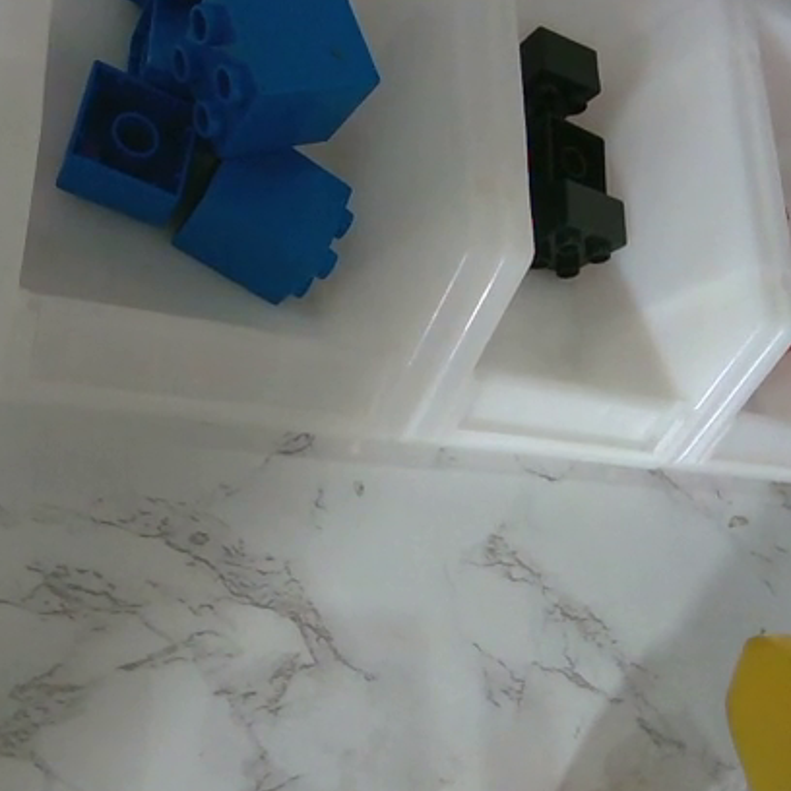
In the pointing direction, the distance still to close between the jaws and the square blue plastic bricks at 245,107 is 137 mm.
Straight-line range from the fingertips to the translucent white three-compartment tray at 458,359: 133 mm.
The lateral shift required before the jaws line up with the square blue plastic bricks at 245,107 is 27 mm to the left.
